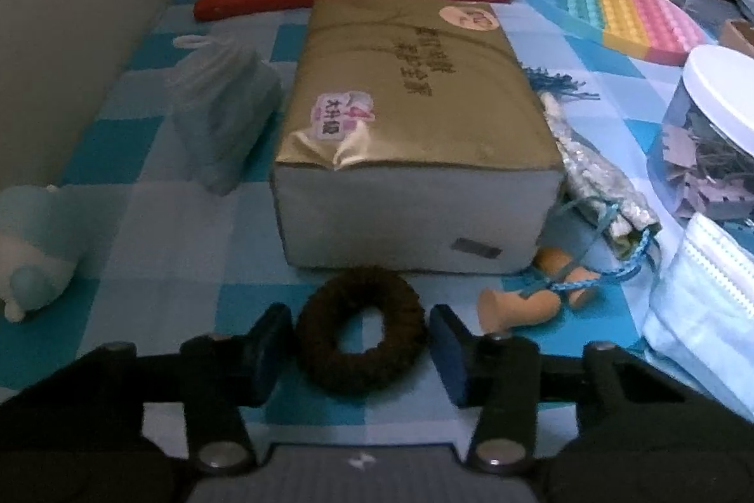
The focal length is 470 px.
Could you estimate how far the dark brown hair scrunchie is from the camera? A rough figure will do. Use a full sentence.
From the viewpoint of this photo, the dark brown hair scrunchie is 140 millimetres away.

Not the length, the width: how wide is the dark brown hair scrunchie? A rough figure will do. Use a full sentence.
A grasp on the dark brown hair scrunchie requires a jaw opening of about 45 millimetres.

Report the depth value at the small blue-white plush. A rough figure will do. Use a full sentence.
The small blue-white plush is at a depth of 142 millimetres.

